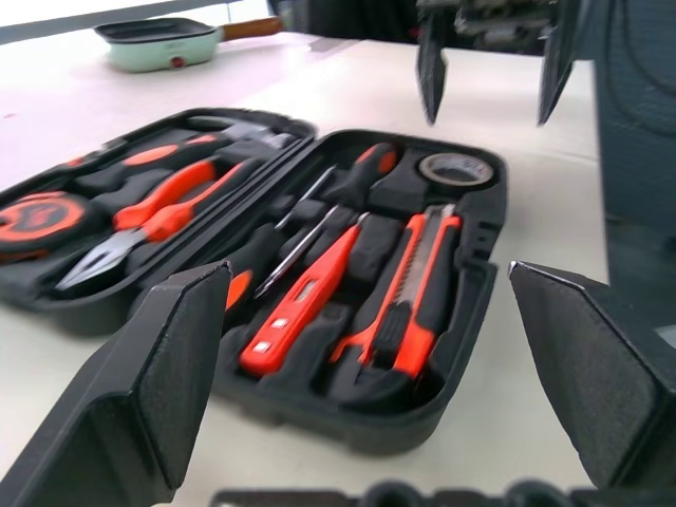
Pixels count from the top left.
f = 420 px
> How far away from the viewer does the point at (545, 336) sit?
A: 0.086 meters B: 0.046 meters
A
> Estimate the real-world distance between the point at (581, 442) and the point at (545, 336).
0.021 meters
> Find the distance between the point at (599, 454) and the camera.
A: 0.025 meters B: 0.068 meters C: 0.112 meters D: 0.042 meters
B
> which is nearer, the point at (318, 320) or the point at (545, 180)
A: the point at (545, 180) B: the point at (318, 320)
B
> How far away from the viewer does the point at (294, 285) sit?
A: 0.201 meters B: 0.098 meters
A
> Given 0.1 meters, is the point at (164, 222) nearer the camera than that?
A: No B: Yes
A
